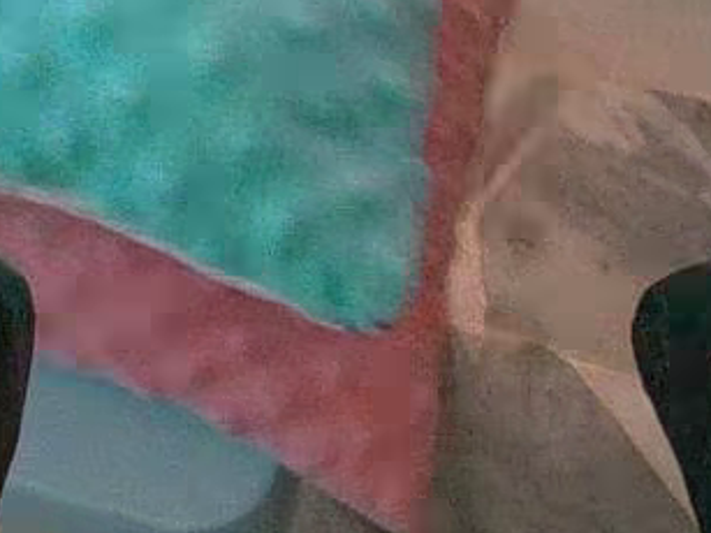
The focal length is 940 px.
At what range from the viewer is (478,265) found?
2.553ft

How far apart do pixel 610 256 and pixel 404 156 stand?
619 mm

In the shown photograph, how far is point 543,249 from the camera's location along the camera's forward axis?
2.596 ft

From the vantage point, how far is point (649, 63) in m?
0.940

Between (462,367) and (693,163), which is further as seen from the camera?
(693,163)

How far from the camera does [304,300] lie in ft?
0.644

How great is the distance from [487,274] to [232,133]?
1.965 feet

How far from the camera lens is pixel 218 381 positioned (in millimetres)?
248

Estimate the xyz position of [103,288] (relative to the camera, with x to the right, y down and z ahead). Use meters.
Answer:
(-0.067, 0.006, 0.247)

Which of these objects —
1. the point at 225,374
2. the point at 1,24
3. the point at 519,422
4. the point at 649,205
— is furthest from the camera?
the point at 649,205

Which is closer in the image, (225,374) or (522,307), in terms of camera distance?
(225,374)

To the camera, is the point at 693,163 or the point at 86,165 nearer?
the point at 86,165

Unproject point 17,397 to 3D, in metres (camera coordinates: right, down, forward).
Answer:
(-0.035, 0.014, 0.096)

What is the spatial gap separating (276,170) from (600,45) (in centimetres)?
83.5

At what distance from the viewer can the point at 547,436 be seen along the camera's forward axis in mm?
676

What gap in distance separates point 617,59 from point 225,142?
82.5 centimetres

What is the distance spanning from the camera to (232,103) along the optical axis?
0.621 feet

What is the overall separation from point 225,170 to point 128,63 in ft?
0.097

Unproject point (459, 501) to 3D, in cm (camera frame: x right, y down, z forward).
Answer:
(6.8, 15.5, 64.4)

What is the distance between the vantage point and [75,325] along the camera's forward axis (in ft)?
0.815

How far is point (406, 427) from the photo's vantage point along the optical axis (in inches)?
10.12

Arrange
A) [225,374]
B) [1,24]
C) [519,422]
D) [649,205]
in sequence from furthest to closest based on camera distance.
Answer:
[649,205] → [519,422] → [225,374] → [1,24]

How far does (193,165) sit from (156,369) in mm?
79
